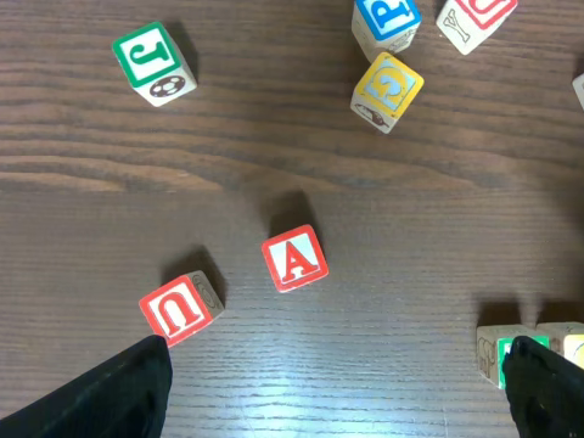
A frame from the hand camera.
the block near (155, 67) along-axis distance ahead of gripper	16.1 cm
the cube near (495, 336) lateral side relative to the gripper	Right
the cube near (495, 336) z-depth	22.7 cm
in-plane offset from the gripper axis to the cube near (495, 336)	Right 9.3 cm / down 8.8 cm
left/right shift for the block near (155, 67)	Left 9.9 cm
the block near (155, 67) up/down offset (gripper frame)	Up 5.2 cm
